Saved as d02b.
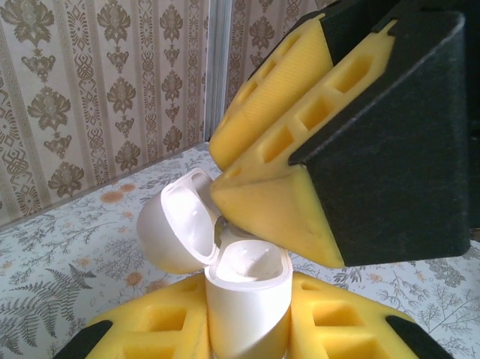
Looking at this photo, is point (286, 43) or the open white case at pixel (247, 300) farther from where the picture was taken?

point (286, 43)

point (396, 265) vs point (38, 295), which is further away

point (396, 265)

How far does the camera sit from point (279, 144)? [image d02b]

0.073 m

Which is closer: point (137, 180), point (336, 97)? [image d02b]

point (336, 97)

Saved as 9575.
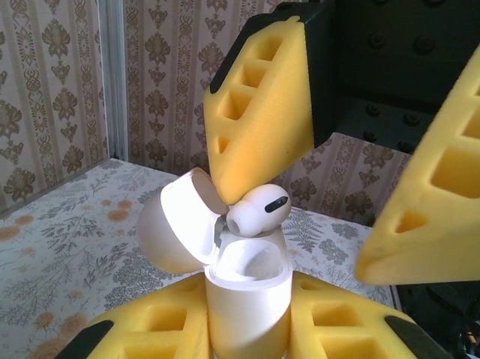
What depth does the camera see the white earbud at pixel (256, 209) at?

0.092 m

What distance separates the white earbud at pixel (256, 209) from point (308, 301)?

0.032 m

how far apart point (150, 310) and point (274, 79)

0.076 m

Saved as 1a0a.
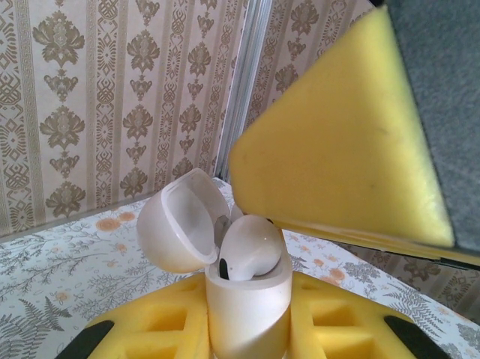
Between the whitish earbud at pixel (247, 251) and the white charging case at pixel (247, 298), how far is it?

0.011 m

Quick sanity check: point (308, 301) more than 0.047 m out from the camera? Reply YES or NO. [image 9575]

YES

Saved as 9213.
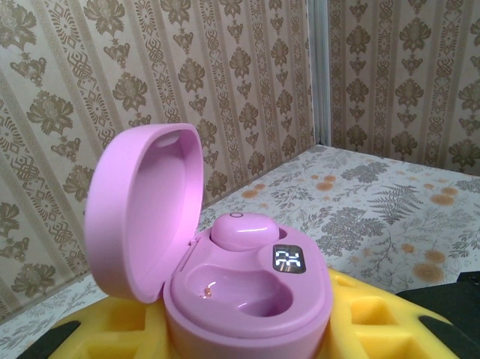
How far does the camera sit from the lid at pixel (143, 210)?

0.076 m

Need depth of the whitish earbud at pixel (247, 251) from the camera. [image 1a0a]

0.071 m

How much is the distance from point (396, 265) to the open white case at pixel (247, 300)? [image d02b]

0.496 m

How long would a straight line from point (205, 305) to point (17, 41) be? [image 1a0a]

0.479 m

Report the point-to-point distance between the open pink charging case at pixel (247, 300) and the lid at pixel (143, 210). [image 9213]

0.035 m

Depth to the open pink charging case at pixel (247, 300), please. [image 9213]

0.070 m

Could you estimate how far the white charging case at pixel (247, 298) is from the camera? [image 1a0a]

0.064 m

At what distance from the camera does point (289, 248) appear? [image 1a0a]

0.589 m

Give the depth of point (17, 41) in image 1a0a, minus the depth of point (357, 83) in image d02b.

0.321 m

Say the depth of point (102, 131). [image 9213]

0.546 m

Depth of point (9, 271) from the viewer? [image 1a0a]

0.396 m

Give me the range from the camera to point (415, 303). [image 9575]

0.458 m

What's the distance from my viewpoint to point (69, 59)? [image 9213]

0.484 m

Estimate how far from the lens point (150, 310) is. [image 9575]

0.071 m

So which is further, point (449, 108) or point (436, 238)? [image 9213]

point (449, 108)

